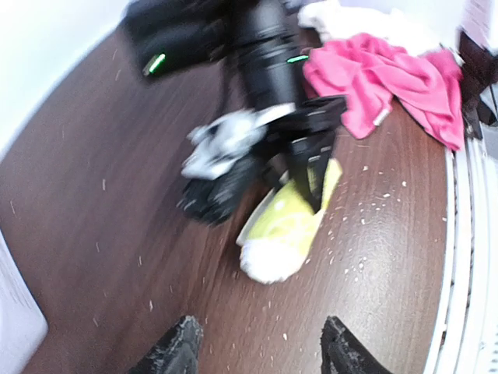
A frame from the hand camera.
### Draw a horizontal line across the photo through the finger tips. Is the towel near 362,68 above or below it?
Above.

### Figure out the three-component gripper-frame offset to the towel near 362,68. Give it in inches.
Right 6.2 in / up 4.7 in / forward 13.1 in.

